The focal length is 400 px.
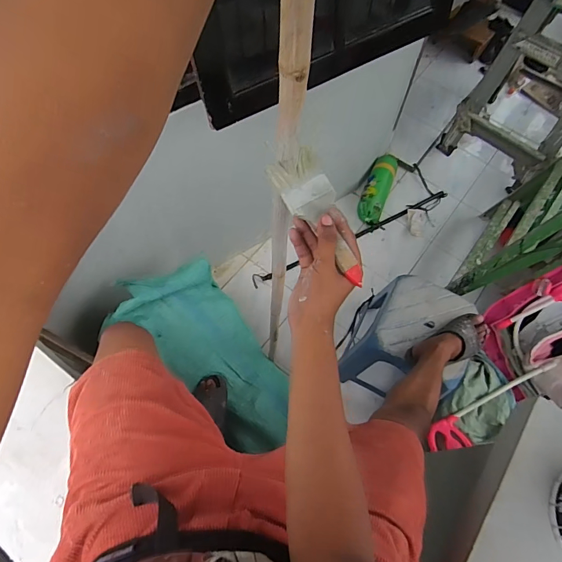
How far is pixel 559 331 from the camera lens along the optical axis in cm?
130.0

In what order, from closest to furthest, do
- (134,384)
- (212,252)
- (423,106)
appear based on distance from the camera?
(134,384), (212,252), (423,106)

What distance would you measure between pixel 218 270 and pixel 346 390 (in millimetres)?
717

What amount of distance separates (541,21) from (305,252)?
164.0 centimetres

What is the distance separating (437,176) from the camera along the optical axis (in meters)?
2.118

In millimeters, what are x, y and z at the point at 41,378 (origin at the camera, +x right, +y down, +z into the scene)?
(-396, 161, 655)

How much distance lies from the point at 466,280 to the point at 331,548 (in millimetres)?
1251

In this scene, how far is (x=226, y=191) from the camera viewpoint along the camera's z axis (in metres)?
1.554

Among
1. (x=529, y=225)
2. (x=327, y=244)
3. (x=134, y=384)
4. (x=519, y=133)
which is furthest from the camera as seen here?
(x=519, y=133)

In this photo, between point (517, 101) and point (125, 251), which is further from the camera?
point (517, 101)

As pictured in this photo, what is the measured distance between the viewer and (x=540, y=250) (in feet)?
4.089

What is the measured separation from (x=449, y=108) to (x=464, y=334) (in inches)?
61.09

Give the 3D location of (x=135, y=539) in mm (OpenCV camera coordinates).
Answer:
(-159, 283, 433)

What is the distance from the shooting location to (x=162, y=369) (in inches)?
24.28

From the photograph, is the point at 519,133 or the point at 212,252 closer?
the point at 212,252

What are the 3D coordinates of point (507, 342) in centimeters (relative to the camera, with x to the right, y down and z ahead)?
(78.4, 21.3, 137.0)

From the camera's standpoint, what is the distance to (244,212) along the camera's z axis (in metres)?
1.644

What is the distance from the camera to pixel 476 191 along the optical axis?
80.40 inches

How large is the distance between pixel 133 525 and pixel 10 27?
0.495 meters

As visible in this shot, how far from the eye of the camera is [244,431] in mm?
1103

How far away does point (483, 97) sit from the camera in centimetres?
177.7

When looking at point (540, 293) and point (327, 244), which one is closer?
point (327, 244)

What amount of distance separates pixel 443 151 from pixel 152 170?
1.520m
